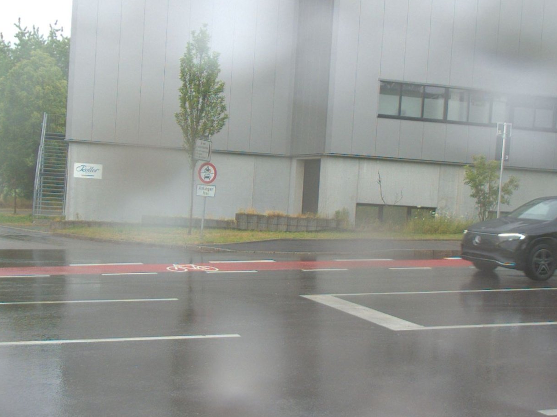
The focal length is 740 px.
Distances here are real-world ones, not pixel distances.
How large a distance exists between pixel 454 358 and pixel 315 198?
24.7 meters

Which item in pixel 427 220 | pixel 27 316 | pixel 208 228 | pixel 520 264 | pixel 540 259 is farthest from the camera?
pixel 208 228

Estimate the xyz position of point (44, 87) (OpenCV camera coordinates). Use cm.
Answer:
(-1899, -933, 5933)

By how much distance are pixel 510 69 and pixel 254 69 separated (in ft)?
35.6

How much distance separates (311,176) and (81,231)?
1170 centimetres

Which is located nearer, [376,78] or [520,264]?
[520,264]

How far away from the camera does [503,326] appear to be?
31.0ft

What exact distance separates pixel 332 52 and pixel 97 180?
11443mm

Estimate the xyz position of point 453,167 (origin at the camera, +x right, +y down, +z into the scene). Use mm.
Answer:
(7135, -1583, 30883)

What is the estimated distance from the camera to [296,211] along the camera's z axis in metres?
33.7

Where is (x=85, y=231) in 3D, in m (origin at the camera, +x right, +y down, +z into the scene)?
(-6.36, 0.73, 24.13)

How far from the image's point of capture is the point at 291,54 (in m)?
33.8

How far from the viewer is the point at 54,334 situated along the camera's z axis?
7915 mm

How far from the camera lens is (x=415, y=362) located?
7.38m

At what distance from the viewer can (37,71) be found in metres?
68.7

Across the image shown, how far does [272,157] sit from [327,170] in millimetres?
5051

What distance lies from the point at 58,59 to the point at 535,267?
2565 inches

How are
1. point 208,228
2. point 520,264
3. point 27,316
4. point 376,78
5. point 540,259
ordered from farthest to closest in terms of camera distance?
point 376,78, point 208,228, point 520,264, point 540,259, point 27,316

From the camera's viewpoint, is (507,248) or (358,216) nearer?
(507,248)

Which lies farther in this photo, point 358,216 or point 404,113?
point 358,216

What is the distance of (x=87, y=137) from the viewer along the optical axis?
3172cm

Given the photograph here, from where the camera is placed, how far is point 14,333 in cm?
794

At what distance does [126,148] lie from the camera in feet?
106
